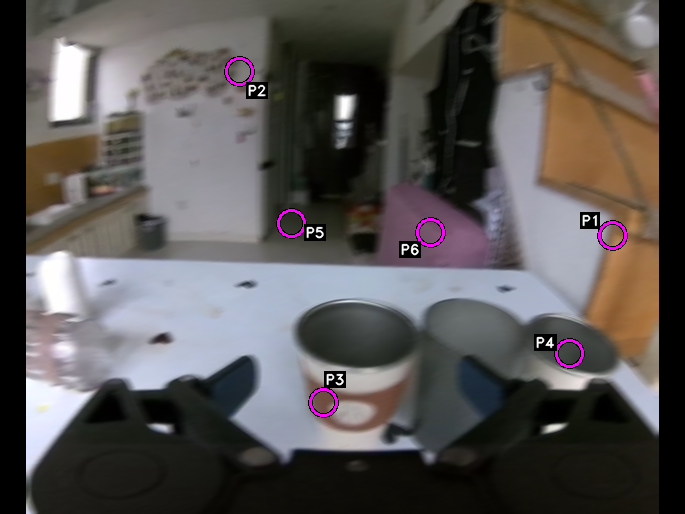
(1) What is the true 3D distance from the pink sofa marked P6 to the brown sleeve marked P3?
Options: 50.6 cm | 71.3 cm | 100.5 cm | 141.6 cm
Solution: 71.3 cm
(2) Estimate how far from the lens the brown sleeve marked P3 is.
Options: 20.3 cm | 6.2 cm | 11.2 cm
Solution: 20.3 cm
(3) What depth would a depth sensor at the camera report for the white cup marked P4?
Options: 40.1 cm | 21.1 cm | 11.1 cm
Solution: 21.1 cm
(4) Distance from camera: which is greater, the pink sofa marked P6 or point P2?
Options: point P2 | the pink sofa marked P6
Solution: point P2
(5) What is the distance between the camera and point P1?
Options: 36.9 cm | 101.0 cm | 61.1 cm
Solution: 36.9 cm
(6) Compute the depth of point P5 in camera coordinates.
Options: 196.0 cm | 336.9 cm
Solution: 336.9 cm
